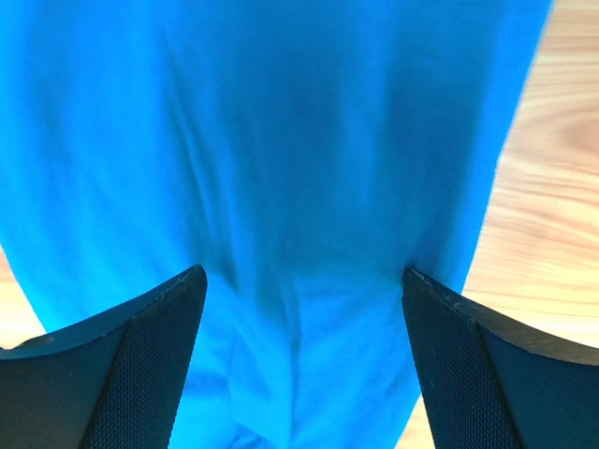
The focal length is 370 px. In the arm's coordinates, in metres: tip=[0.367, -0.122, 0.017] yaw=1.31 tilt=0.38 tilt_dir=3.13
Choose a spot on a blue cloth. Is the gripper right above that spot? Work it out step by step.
Blue cloth: at (302, 149)
Going straight down, the gripper lands at: (303, 276)
Offset right in the picture: about -0.001 m
Offset up in the picture: about 0.053 m
Picture right, in the arm's axes = (cos(yaw), sin(yaw)) = (cos(1.31), sin(1.31)) = (0.258, 0.966)
Picture up, in the arm's axes = (-sin(yaw), cos(yaw)) = (-0.966, 0.258)
Move = offset right * picture right + offset up * picture up = -0.001 * (0.258, 0.966) + 0.053 * (-0.966, 0.258) = (-0.051, 0.013) m
Goal = tip + move = (0.367, -0.122) + (-0.051, 0.013) = (0.316, -0.109) m
Length of the move = sqrt((-0.051)^2 + 0.013^2) = 0.053 m
Lined up (within 0.02 m)? 0.053 >= 0.02, so no
